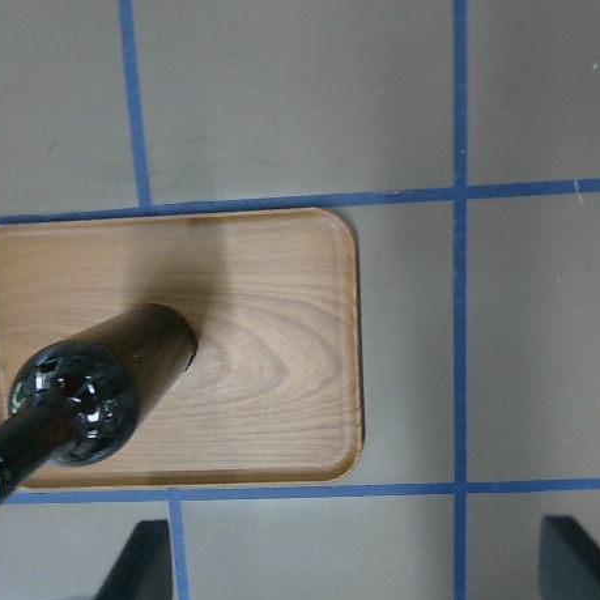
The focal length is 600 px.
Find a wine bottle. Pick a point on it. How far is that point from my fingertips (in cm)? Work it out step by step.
Where the fingertips would meet: pixel (351, 532), depth: about 16.0 cm
Wine bottle: pixel (81, 395), depth: about 32.0 cm
Ahead = object depth - fingertip depth = 32.0 - 16.0 = 16.0 cm
Right of the fingertips: about -13.1 cm
Down from the fingertips: about -1.5 cm
Distance = sqrt(ahead^2 + right^2 + down^2) = sqrt(16.0^2 + (-13.1)^2 + (-1.5)^2) = 20.7 cm
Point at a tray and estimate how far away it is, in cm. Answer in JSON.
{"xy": [264, 411], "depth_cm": 49.7}
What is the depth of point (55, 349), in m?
0.338
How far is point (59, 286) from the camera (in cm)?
48.6
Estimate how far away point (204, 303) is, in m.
0.482
